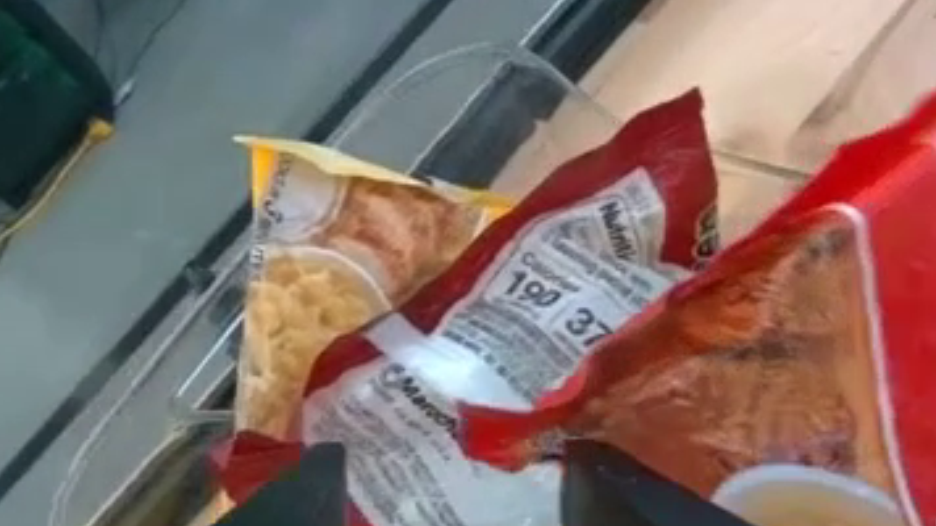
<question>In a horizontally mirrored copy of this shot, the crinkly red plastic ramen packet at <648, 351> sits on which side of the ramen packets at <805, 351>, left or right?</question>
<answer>Right.</answer>
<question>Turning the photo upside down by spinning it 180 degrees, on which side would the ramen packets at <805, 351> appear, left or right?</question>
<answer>Left.</answer>
